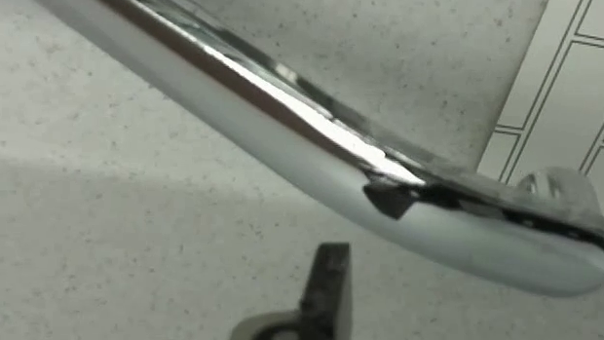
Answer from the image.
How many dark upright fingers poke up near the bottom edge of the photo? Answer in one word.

One

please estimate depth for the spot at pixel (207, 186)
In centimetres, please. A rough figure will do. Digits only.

34

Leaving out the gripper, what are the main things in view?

A curved shiny chrome faucet, a light grey speckled surface, and a white area with a dark-lined brick pattern.

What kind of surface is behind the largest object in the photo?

a pale speckled surface

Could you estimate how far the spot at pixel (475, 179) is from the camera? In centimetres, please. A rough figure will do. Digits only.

16

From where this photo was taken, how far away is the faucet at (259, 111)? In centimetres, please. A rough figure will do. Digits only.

17

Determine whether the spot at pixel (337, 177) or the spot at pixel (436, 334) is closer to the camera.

spot at pixel (337, 177)

